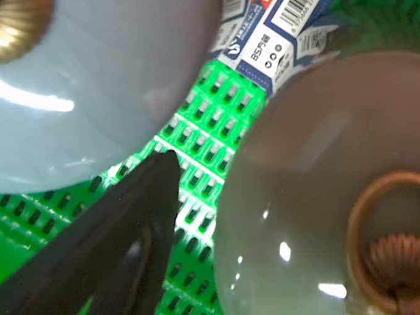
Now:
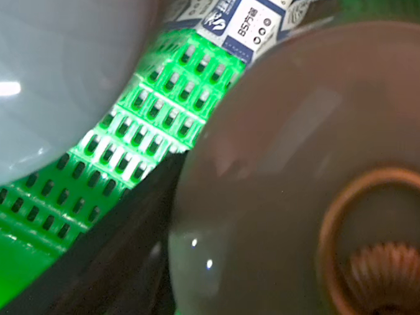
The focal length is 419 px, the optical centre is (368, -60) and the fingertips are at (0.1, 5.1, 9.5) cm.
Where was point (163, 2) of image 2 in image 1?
[214, 32]
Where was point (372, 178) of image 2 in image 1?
[390, 179]
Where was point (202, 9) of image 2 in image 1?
[225, 38]
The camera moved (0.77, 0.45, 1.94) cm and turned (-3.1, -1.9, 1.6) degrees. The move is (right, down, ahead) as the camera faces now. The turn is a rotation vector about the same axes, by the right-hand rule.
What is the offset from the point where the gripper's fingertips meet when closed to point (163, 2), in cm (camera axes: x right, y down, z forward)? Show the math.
Same point in image 1: (214, 32)
Lens distortion: small
Corrected for the turn = (214, 32) rotated by (3.1, 1.9, -1.6) degrees = (233, 12)
Parallax in x = 233 - 163 = 70 px
Pixels from centre = 233 - 368 = -135 px
Depth = (focal length * move right - pixels from centre * move ahead) / parallax = (419 * 0.77 - (-135) * 1.94) / 70 = (322.63 - (-261.9)) / 70 = 584.53 / 70 = 8.4 cm
Right of the camera = (x - centre x) * depth / focal length = (163 - 368) * 8.4 / 419 = -4.1 cm
Down from the camera = (y - centre y) * depth / focal length = (2 - (-60)) * 8.4 / 419 = 1.2 cm
Offset = (right, down, depth) - fingertips = (-4.1, 1.2, 8.4) - (0.1, 5.1, 9.5) = (-4.2, -3.9, -1.1) cm
Would the fingertips close on that exact spot? no
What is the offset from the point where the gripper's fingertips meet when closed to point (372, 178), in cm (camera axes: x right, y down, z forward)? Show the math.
Same point in image 1: (390, 179)
Lens distortion: small
Corrected for the turn = (390, 179) rotated by (3.1, 1.9, -1.6) degrees = (409, 150)
Parallax in x = 409 - 372 = 37 px
Pixels from centre = 409 - 368 = 41 px
Depth = (focal length * move right - pixels from centre * move ahead) / parallax = (419 * 0.77 - 41 * 1.94) / 37 = (322.63 - 79.54) / 37 = 243.09 / 37 = 6.6 cm
Right of the camera ≈ 0.1 cm
Down from the camera ≈ 3.5 cm
Offset = (right, down, depth) - fingertips = (0.1, 3.5, 6.6) - (0.1, 5.1, 9.5) = (0.0, -1.6, -2.9) cm
Would the fingertips close on that exact spot? no
